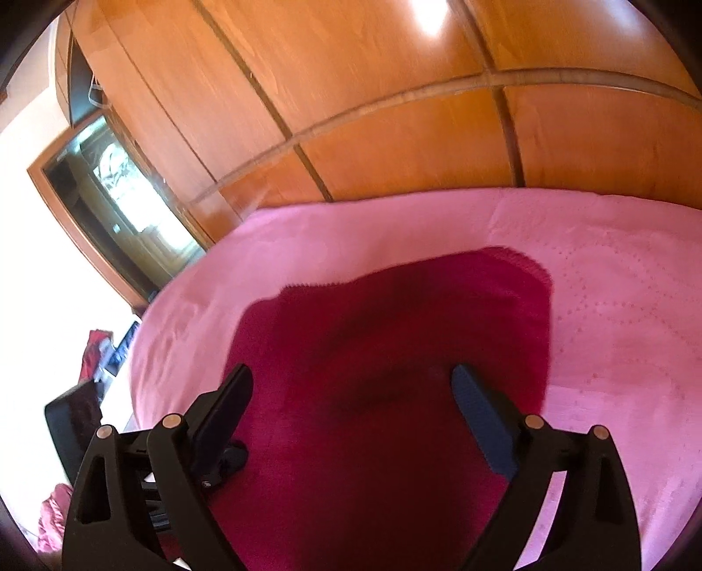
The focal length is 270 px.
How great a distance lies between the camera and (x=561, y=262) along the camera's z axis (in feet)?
0.612

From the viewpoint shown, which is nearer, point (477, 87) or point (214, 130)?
point (477, 87)

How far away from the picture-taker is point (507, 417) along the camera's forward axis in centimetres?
7.1

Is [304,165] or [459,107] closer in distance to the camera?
[459,107]

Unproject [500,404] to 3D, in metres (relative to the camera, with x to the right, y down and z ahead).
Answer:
(0.053, 0.038, 0.078)

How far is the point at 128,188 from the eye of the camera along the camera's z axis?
2.571 meters

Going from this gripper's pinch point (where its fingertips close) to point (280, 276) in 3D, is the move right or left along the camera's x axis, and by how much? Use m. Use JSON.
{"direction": "left", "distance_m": 0.101}

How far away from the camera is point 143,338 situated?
50.4 cm

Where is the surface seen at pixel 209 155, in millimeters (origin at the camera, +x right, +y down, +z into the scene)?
(-369, -366, 583)

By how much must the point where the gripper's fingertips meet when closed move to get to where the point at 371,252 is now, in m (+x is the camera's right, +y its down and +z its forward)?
(0.027, -0.086, 0.198)

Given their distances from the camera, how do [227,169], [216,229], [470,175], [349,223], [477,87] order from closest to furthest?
[477,87]
[470,175]
[349,223]
[227,169]
[216,229]

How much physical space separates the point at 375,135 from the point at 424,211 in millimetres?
147

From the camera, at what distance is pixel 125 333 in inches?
63.89

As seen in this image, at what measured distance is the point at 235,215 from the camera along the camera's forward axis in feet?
2.506

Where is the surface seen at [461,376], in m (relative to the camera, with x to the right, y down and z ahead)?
(0.048, 0.036, 0.105)

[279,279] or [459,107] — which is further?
[279,279]

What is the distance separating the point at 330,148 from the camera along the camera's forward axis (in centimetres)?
42.5

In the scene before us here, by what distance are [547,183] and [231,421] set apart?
421mm

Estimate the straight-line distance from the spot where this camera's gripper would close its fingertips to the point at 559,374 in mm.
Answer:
139

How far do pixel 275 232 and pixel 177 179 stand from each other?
1.930 feet

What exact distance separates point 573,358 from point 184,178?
103.8 centimetres

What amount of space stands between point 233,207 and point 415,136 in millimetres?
599

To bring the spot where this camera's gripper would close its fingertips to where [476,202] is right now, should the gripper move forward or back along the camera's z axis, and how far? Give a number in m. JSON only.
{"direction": "forward", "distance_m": 0.178}

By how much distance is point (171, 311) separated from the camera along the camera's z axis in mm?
516

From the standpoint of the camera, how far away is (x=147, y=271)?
3050 mm

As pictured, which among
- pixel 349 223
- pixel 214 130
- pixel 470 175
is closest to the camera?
pixel 470 175

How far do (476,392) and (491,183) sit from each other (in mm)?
349
